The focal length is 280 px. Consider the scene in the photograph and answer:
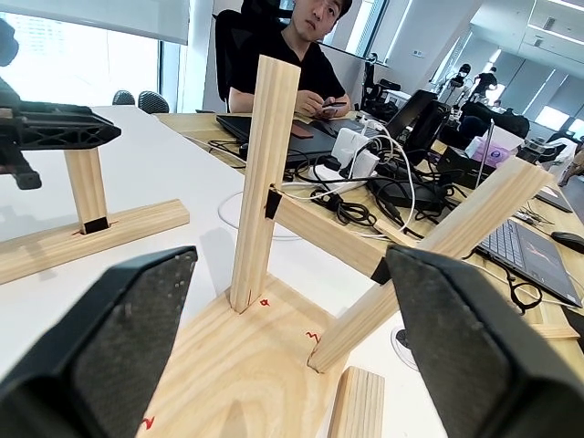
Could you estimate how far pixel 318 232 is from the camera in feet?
0.73

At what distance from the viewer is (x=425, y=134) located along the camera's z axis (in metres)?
1.00

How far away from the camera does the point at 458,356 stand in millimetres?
62

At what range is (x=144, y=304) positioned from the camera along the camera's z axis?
2.71 inches

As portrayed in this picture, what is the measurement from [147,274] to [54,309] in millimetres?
249

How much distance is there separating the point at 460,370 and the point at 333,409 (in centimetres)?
21.3

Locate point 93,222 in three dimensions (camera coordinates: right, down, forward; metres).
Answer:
(-0.209, -0.014, 0.293)

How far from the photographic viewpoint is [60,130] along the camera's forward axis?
0.21 m

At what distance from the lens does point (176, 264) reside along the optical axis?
8.5 centimetres

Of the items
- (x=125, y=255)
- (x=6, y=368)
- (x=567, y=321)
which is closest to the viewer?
(x=6, y=368)

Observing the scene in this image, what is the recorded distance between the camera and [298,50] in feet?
3.59

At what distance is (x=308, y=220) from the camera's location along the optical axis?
0.22m

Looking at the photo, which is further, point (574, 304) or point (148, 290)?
point (574, 304)

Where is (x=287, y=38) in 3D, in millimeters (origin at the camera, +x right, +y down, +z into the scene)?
(-14, -763, 1079)

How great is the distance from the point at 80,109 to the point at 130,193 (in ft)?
0.60

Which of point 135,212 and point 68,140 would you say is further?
point 135,212

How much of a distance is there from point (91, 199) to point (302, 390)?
268mm
